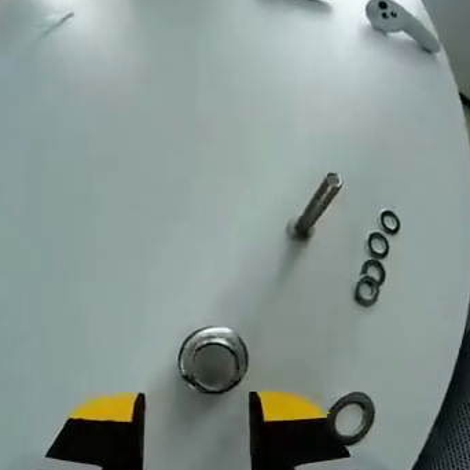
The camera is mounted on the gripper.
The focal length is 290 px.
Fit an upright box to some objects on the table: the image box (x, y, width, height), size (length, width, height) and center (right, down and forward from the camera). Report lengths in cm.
1. silver metal cylinder: [287, 173, 57, 67], [1.4, 0.8, 6.1], [4.3, -1.3, 15.9] cm

